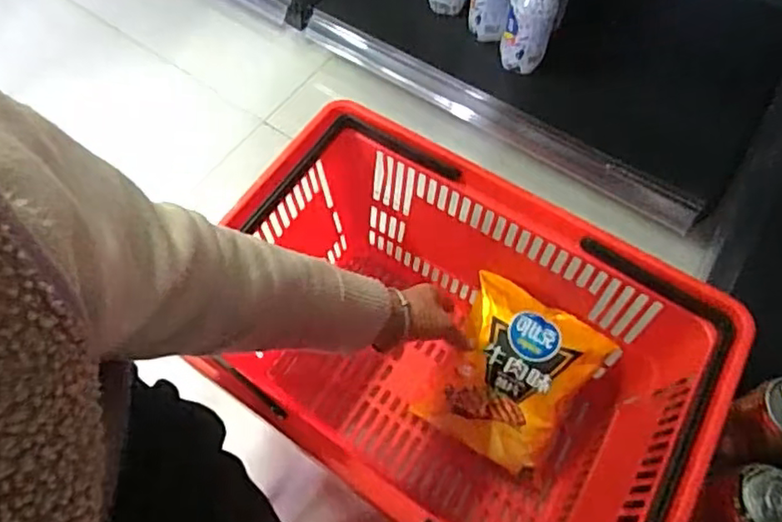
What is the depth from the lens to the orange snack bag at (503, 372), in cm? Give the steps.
Edges: (563, 311), (478, 455)
Real size across the view ≈ 19.1 cm
Apparent size = √((563 − 478)² + (455 − 311)²) = 167 px
Focal length ≈ 620 px
Depth = focal length × real size / apparent size = 620 × 19.1 / 167 = 70.9 cm
